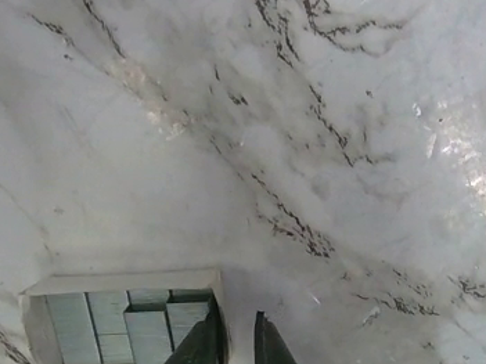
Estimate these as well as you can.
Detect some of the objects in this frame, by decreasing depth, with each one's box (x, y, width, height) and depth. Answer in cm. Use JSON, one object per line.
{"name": "gray rectangular block", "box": [86, 291, 43, 44], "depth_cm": 16.2}
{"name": "gray rectangular block", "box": [127, 289, 43, 18], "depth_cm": 16.0}

